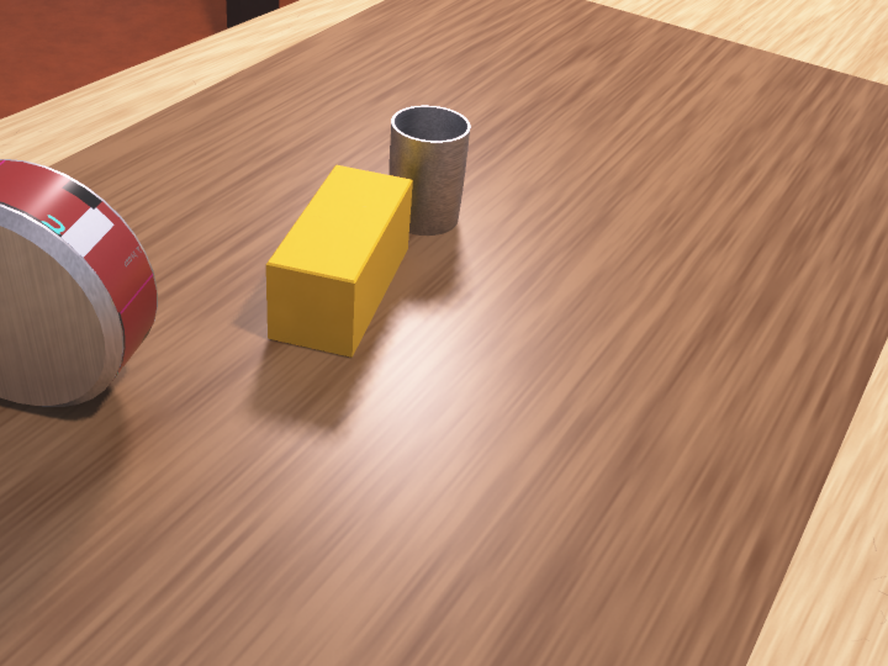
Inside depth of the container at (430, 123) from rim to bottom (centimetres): 4
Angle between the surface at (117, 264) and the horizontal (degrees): 63
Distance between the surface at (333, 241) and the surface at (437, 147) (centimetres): 8
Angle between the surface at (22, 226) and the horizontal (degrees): 49
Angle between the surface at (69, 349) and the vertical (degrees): 0
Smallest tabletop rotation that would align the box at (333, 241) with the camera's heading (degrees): 10
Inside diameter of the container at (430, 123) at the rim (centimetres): 3
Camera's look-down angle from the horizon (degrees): 38
